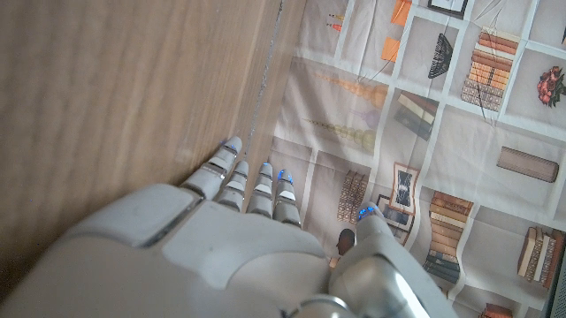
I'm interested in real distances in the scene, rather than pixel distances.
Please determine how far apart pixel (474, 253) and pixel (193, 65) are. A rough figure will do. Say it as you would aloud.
Seventy-five centimetres.
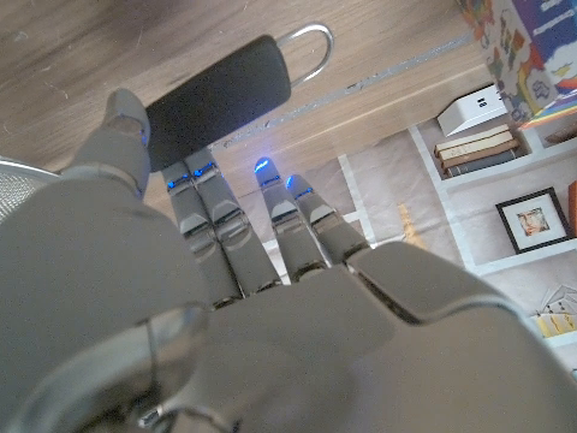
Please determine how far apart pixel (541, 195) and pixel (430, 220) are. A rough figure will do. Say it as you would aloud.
Twenty-one centimetres.
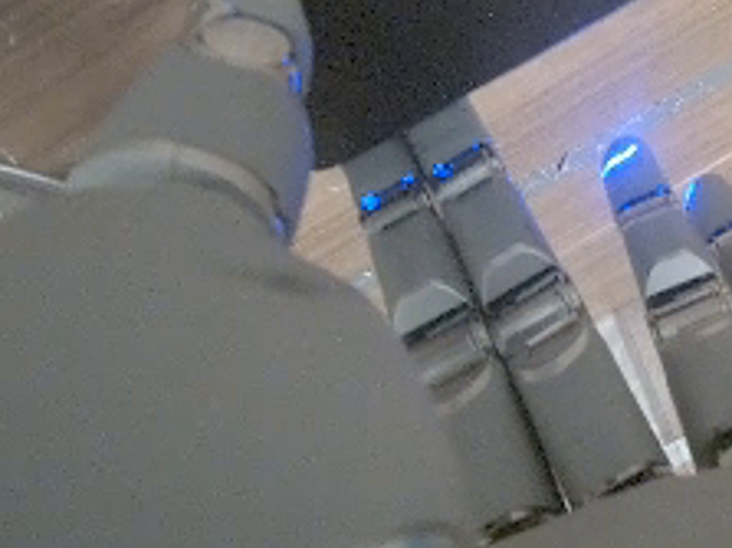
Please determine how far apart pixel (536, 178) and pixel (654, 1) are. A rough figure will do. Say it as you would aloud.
Eleven centimetres.
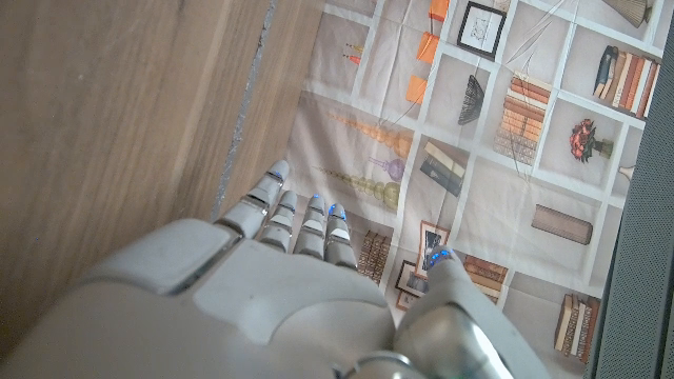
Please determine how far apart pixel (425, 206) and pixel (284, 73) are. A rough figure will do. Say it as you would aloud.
Thirty-eight centimetres.
